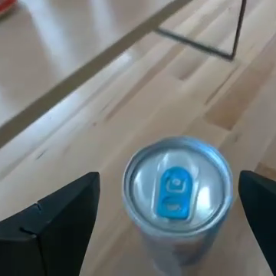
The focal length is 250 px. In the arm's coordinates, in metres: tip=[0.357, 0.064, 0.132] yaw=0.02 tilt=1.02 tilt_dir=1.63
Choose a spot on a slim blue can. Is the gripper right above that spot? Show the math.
Slim blue can: pixel (179, 195)
Where the gripper would land: (171, 186)
Gap right in the image ~ 0.003 m
Gap up in the image ~ -0.004 m
Image right, in the arm's axes = (cos(yaw), sin(yaw)) = (cos(0.02), sin(0.02)) = (1.000, 0.020)
Image up, in the arm's axes = (-sin(yaw), cos(yaw)) = (-0.020, 1.000)
Move = gap right * image right + gap up * image up = 0.003 * (1.000, 0.020) + (-0.004) * (-0.020, 1.000) = (0.003, -0.004) m
New position = tip + move = (0.357, 0.064) + (0.003, -0.004) = (0.360, 0.060) m
Length of the move = sqrt(0.003**2 + (-0.004)**2) = 0.005 m
Lined up (within 0.02 m)? 0.005 < 0.02, so yes
